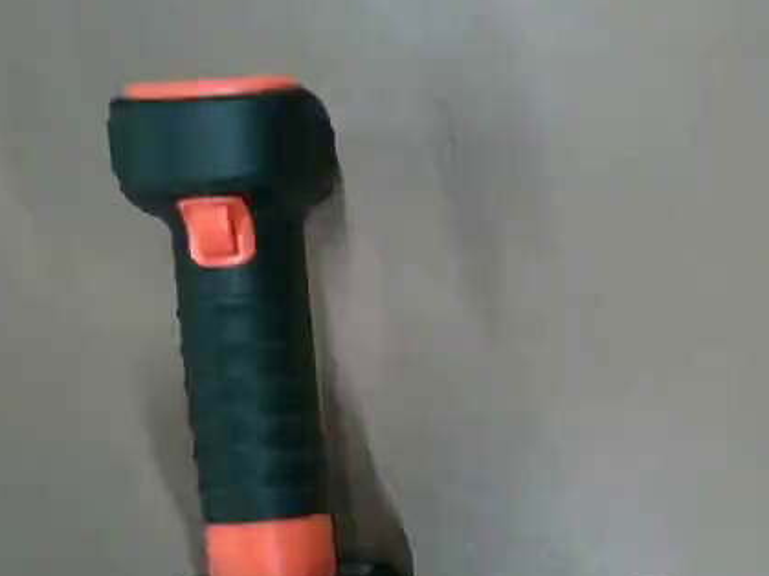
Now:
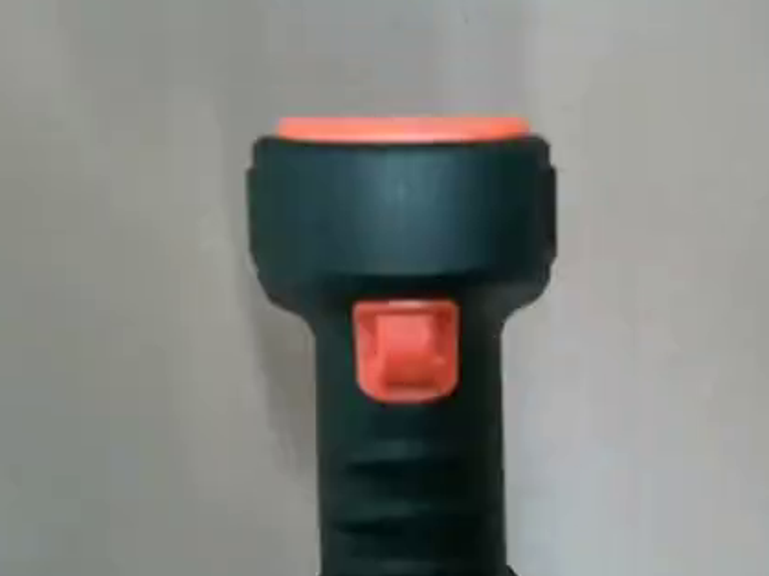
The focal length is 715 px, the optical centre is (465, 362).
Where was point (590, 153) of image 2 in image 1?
[623, 299]
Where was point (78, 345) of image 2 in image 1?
[125, 550]
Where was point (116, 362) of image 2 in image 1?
[165, 562]
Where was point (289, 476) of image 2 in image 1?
out of view
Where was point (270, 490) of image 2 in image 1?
out of view
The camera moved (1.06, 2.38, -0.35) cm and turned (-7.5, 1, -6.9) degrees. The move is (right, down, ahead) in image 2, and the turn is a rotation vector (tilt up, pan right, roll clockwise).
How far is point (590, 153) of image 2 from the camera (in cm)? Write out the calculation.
Match in image 1: (623, 299)
Lens distortion: small
Without the rotation = (623, 299) rotated by (7.5, -1, 6.9) degrees = (625, 223)
Shift in y = 223 - 153 = 70 px
Pixels from centre = 223 - 362 = -139 px
Depth = (focal length × move down - pixels from centre × move ahead) / shift = (715 × 2.38 - (-139) × (-0.35)) / 70 = (1701.7 - 48.65) / 70 = 1653.05 / 70 = 23.6 cm
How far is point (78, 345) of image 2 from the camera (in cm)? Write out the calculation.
Match in image 1: (125, 550)
Lens distortion: small
Without the rotation = (125, 550) rotated by (7.5, -1, 6.9) degrees = (103, 412)
Shift in y = 412 - 345 = 67 px
Pixels from centre = 412 - 362 = 50 px
Depth = (focal length × move down - pixels from centre × move ahead) / shift = (715 × 2.38 - 50 × (-0.35)) / 67 = (1701.7 - (-17.5)) / 67 = 1719.2 / 67 = 25.7 cm
